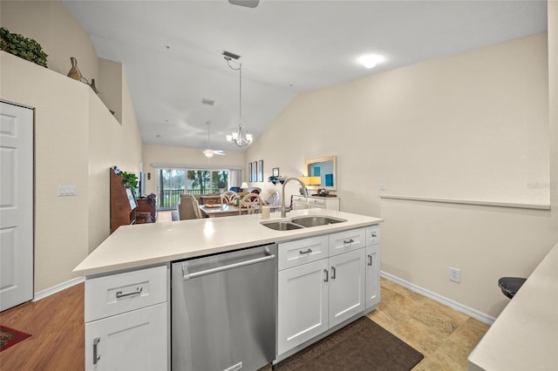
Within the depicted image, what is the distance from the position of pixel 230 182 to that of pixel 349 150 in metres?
7.10

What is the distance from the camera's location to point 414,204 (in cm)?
260

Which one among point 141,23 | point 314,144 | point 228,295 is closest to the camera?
point 228,295

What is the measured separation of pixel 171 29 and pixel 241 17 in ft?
3.56

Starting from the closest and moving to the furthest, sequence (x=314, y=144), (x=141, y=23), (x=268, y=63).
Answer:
(x=141, y=23)
(x=268, y=63)
(x=314, y=144)

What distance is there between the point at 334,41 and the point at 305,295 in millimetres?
2846

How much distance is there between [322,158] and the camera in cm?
423

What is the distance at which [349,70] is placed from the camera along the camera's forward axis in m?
3.27

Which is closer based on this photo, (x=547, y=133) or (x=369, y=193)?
(x=547, y=133)

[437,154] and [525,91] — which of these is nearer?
[525,91]

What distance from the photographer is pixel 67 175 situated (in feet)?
7.62

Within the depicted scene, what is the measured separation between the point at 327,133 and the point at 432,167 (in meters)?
2.05

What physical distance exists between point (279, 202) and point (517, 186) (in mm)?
4789

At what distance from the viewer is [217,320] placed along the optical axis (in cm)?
121

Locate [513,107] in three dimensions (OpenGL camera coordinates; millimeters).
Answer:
(2197, 730, -1961)

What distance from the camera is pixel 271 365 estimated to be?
4.81ft

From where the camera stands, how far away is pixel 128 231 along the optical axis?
155 cm

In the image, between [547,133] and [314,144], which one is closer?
[547,133]

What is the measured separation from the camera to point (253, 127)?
7102mm

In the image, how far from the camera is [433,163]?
252 centimetres

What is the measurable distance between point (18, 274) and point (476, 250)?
14.7 feet

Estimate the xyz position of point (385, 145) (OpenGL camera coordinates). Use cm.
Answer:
(157, 59, -307)

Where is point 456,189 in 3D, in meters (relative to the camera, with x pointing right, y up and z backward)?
(1.96, -0.04, -2.32)
